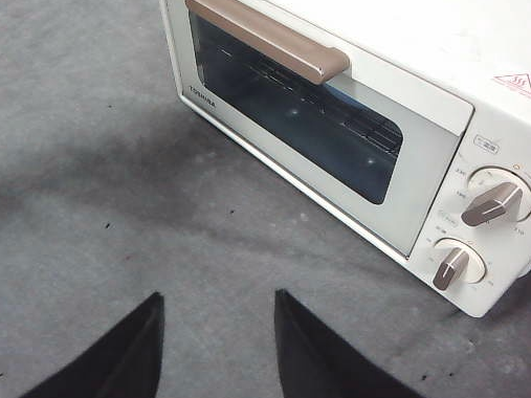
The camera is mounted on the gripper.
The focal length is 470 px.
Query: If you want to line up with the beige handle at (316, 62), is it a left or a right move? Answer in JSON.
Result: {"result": "right"}
